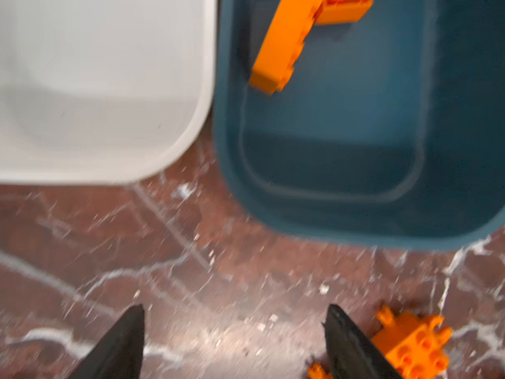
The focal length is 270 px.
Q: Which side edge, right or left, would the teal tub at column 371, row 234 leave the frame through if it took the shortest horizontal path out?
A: Right
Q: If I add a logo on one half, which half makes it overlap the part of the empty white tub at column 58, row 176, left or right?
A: Left
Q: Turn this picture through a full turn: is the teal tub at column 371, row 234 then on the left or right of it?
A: Right
